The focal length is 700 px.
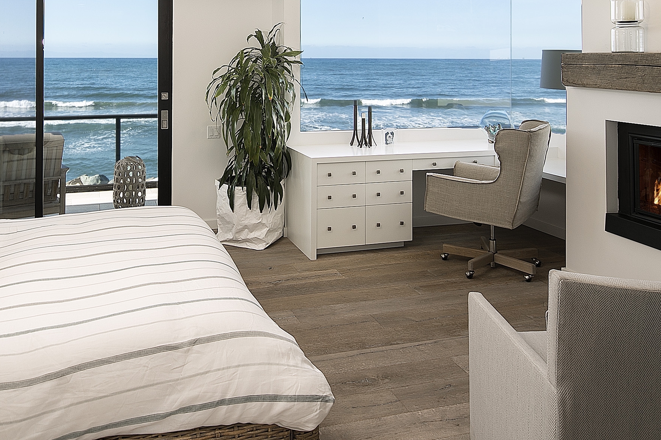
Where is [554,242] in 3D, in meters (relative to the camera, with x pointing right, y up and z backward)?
(1.88, -0.19, -6.16)

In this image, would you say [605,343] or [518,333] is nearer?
[605,343]

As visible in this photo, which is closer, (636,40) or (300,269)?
(636,40)

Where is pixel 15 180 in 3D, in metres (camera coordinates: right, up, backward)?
(-2.61, 0.33, -5.59)

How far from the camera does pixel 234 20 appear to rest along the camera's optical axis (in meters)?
5.89

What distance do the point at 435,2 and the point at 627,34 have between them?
8.86 ft

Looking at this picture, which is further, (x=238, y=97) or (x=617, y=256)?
(x=238, y=97)

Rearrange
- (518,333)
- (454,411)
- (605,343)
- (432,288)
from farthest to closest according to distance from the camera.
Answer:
1. (432,288)
2. (454,411)
3. (518,333)
4. (605,343)

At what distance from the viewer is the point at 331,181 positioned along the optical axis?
5461mm

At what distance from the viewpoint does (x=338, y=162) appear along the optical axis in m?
5.46

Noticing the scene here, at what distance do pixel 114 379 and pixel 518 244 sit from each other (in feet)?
14.9

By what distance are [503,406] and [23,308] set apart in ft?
5.48

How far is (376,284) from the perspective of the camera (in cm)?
486

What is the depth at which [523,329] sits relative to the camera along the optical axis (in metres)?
4.09

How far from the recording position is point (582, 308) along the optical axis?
1785mm

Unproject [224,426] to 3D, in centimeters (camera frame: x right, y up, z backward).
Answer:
(-36, -69, -232)

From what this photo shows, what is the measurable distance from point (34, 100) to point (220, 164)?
1.61 metres

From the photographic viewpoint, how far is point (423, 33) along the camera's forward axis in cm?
674

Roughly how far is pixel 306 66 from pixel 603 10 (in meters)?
2.54

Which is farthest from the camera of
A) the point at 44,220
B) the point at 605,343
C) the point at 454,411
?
the point at 44,220

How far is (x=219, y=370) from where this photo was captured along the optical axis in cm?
230

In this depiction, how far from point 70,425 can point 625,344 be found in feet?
5.20

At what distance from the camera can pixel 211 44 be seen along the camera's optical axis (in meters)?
5.86
